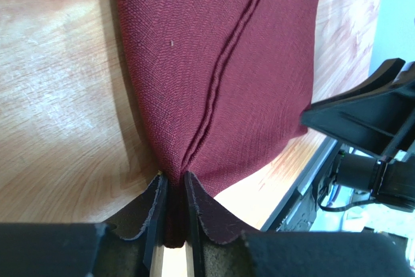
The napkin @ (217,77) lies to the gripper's right.
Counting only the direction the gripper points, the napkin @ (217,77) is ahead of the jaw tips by 0.065 metres.
